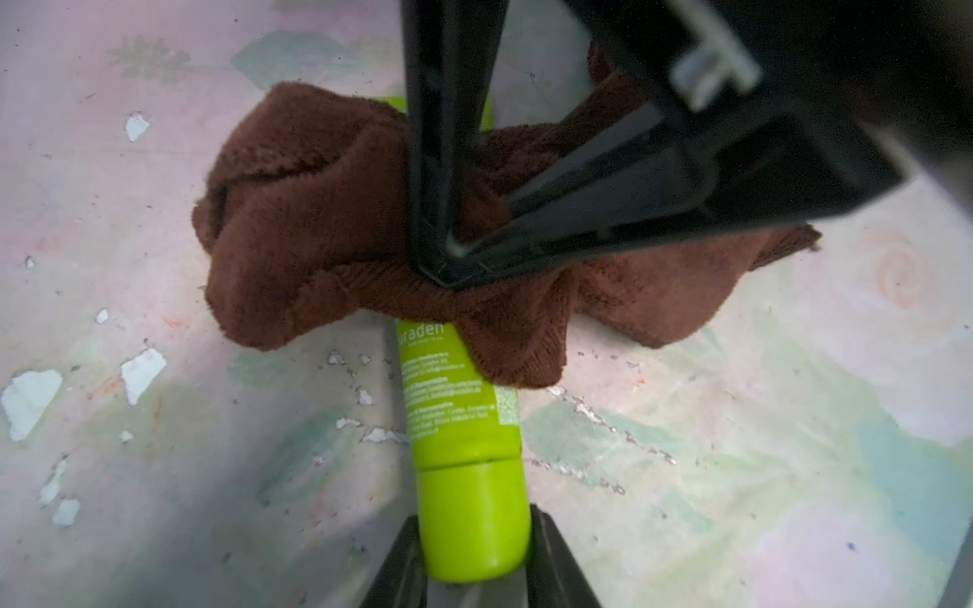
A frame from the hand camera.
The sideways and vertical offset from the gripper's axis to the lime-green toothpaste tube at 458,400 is 0.005 m left and 0.033 m up.
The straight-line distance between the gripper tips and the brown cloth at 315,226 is 0.081 m.
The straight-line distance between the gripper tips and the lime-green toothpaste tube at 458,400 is 0.033 m.
